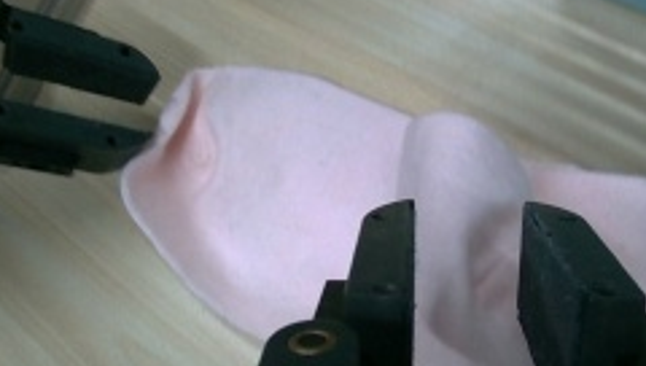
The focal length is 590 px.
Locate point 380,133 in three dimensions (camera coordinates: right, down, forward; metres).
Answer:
(0.018, -0.015, 0.180)

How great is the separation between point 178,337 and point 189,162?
0.058m

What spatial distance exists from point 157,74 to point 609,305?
161 millimetres

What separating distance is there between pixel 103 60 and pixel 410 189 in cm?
10.0

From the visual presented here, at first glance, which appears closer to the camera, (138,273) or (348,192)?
(348,192)

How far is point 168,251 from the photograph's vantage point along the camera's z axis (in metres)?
0.205

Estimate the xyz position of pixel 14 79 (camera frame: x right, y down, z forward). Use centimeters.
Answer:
(-11.8, -4.0, 25.1)

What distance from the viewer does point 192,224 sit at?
203 millimetres

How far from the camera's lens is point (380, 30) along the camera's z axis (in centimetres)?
18.8

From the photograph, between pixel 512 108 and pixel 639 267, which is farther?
pixel 512 108

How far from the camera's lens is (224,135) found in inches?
8.10

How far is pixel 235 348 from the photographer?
18.6 cm

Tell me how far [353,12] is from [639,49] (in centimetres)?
8.9

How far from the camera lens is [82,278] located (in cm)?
21.9

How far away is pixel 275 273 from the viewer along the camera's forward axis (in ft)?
0.609

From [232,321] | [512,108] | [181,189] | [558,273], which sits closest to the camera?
[558,273]

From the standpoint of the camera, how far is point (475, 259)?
0.478 feet

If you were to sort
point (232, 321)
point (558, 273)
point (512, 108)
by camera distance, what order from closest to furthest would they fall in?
1. point (558, 273)
2. point (512, 108)
3. point (232, 321)

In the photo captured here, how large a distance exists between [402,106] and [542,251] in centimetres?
9.8

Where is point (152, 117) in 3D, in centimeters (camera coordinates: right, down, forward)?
(-5.9, -2.3, 22.1)

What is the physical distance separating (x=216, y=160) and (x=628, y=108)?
0.131 m

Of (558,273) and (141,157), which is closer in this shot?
(558,273)

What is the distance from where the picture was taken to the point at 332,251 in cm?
17.9
